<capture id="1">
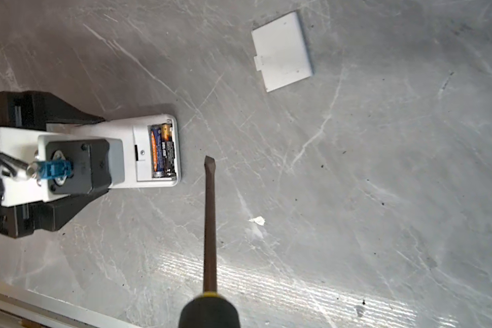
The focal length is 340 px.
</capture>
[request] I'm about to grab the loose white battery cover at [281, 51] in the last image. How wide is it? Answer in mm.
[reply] ~42 mm
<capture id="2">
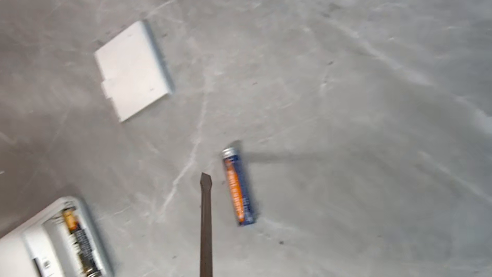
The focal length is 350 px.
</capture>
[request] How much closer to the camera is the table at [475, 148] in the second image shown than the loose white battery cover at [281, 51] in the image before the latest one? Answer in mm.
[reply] 100 mm
